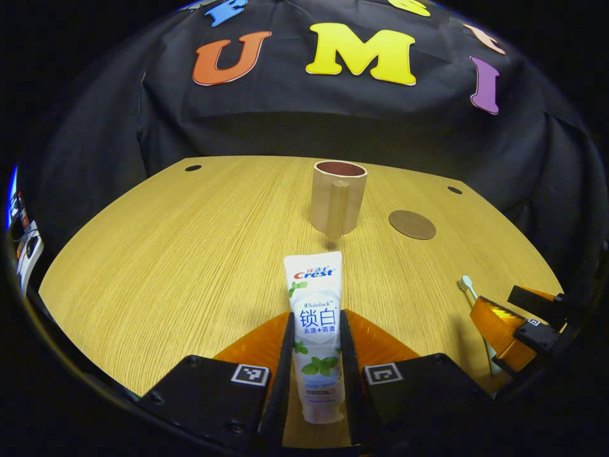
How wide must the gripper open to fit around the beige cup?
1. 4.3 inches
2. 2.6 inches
2.

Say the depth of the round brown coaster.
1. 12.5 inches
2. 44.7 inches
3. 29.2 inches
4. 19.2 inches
1.

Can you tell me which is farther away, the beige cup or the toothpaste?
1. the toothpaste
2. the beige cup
2.

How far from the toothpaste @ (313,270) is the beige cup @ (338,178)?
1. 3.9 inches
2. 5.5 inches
2.

